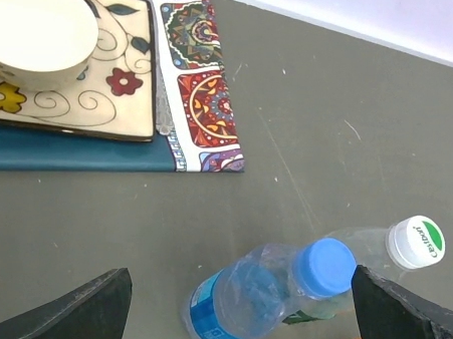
When the bowl at [34, 33] is moved over to the white cap at [416, 241], does it end up farther from the camera or closer to it? Format: JSON
=> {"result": "closer"}
Would the white cap at [416, 241] be narrow enough for fingers opened to 5 cm? Format: JSON
=> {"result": true}
Getting the white cap at [416, 241] to the bottle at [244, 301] means moving it which way on screen, right or left? Format: JSON
=> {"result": "left"}
Going by the photo, to move the bowl at [34, 33] to where the white cap at [416, 241] is, would you go right or left? Format: JSON
=> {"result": "right"}
Which vertical direction in the frame gets the bottle over to the white cap at [416, 241]? Format: JSON
=> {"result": "up"}
Which direction on screen, down or up, brings the bottle to the bowl at [34, 33]? Format: JSON
=> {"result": "up"}
